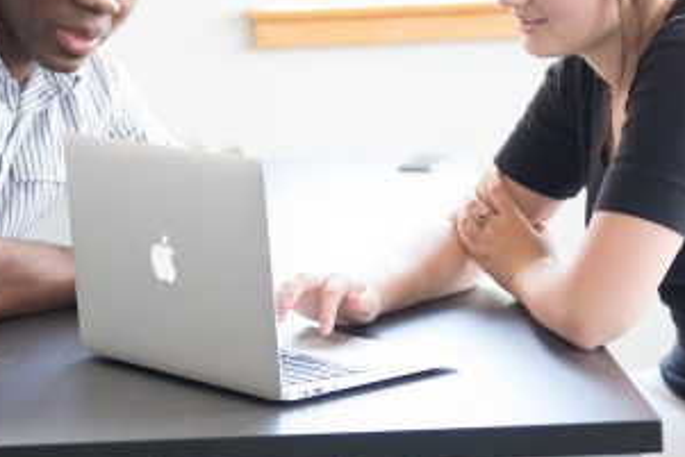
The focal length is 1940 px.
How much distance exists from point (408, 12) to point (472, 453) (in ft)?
6.42

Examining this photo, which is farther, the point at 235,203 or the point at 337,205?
the point at 337,205

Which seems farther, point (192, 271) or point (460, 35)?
point (460, 35)

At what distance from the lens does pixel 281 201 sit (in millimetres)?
2625

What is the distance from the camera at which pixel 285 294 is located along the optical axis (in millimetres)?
2082

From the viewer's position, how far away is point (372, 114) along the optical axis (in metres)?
3.58

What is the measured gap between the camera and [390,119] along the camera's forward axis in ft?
11.7

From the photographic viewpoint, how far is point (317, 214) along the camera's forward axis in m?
2.54

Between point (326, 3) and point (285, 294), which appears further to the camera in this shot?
point (326, 3)

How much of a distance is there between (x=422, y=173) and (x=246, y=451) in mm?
1198

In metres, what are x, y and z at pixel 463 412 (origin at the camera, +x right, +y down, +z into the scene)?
(0.10, 0.16, 1.71)

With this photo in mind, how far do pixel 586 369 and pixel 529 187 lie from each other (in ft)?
1.88

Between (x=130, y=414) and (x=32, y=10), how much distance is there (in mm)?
772

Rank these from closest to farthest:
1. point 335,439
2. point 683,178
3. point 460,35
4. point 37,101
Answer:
1. point 335,439
2. point 683,178
3. point 37,101
4. point 460,35

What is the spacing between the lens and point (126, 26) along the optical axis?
3478 millimetres

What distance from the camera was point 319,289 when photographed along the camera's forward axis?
2.06 m

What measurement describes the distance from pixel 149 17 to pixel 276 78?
26 cm

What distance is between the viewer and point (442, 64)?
3.56 m

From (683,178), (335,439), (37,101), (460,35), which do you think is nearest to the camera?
(335,439)

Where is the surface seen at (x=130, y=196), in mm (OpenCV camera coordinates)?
(-201, -30, 1830)

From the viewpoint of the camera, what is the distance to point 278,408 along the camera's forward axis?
1728 millimetres

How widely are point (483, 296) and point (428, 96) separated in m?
1.39

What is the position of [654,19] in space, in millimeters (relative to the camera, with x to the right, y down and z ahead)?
(340, -229, 2121)
